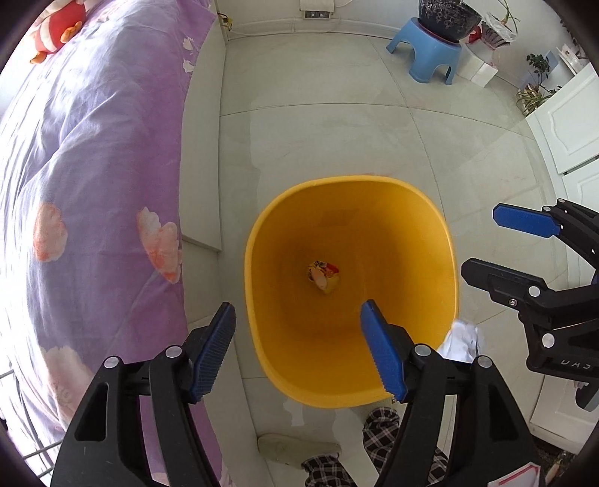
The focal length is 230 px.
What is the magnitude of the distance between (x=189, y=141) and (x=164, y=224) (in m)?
0.29

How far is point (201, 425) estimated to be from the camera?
0.17 m

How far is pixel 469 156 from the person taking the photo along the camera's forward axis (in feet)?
2.08

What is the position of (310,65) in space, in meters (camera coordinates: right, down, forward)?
(0.048, -0.679, 0.668)

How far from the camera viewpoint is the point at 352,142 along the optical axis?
0.62 m

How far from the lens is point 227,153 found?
0.61m

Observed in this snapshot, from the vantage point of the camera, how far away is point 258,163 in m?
0.60

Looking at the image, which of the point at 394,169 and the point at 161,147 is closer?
the point at 161,147

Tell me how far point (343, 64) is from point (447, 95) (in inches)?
18.73

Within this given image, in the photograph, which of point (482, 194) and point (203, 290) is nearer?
point (203, 290)

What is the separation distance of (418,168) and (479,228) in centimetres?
30.0

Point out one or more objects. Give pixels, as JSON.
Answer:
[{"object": "pale slipper", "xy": [298, 446]}]

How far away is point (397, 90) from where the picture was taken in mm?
662

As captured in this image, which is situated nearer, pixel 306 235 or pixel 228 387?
pixel 306 235

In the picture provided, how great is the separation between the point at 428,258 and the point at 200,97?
58.3 cm

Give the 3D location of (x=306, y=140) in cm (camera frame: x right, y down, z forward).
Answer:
(2.4, -30.6, 61.8)

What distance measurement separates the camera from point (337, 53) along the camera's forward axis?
68.4 centimetres

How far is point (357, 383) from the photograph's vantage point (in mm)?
201
